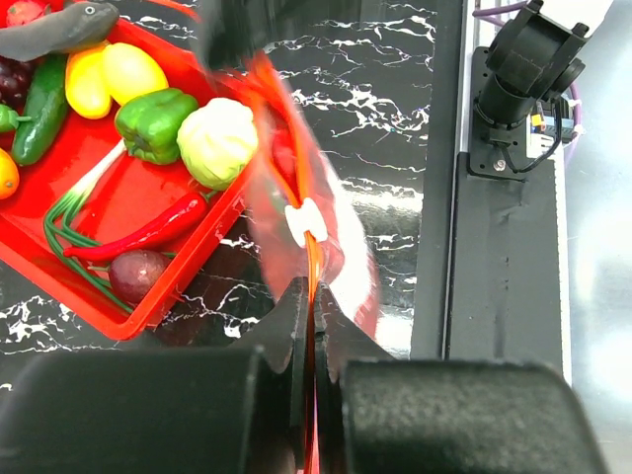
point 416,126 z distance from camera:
501 millimetres.
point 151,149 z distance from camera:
438 millimetres.
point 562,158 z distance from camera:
481 millimetres.
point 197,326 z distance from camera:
422 millimetres.
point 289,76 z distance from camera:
528 millimetres.
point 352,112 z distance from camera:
509 millimetres.
